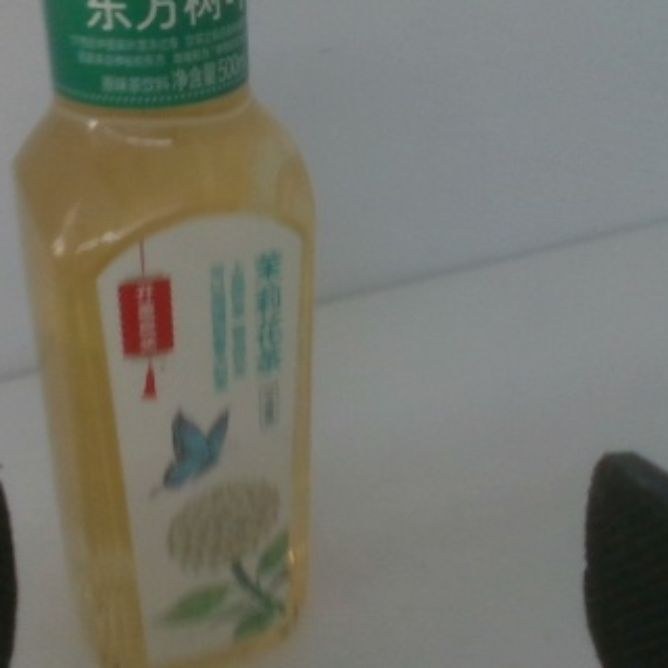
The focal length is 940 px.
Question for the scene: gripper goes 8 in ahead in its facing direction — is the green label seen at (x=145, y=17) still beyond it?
No
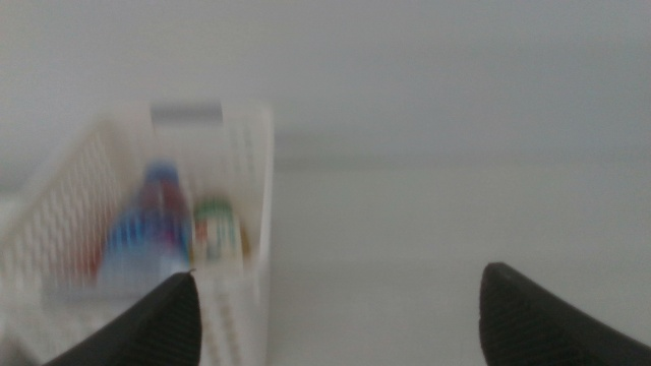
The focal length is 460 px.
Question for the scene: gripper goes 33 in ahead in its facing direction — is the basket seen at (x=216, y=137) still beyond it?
No
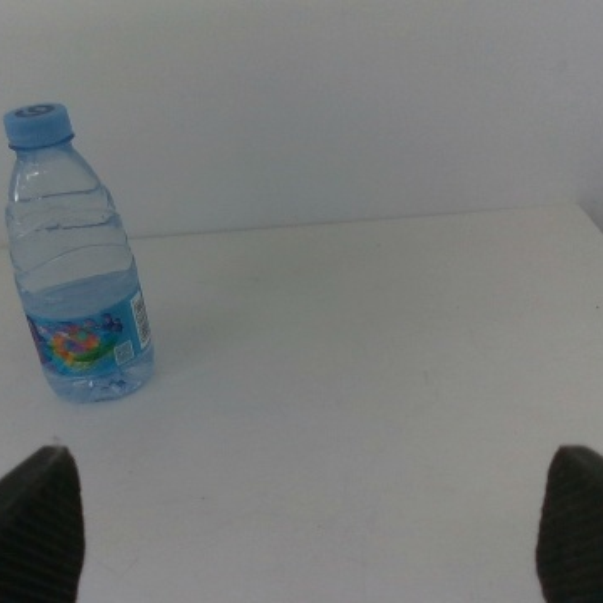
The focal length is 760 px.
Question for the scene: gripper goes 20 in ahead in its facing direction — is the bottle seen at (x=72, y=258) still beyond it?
No
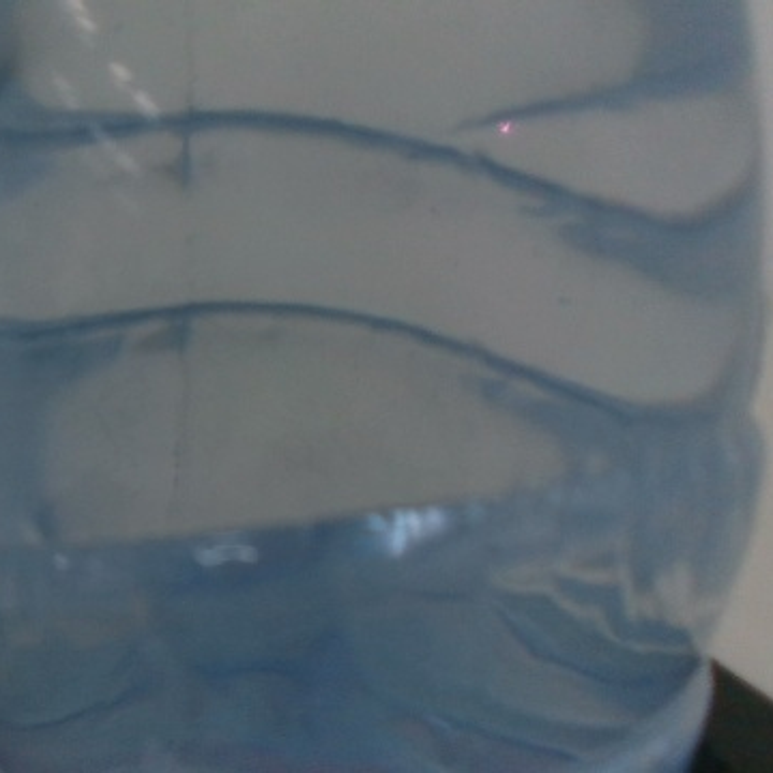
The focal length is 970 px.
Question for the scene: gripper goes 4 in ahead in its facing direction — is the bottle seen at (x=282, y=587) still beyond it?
No
